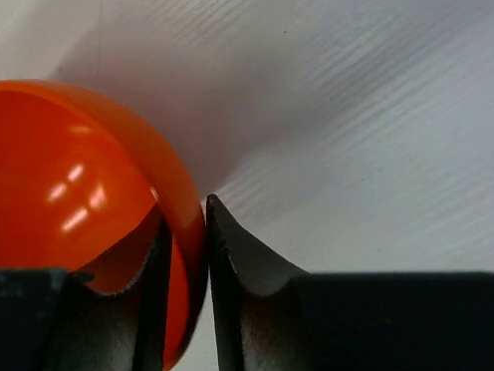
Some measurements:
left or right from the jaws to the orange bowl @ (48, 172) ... left
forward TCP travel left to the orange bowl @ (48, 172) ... 2.4 centimeters
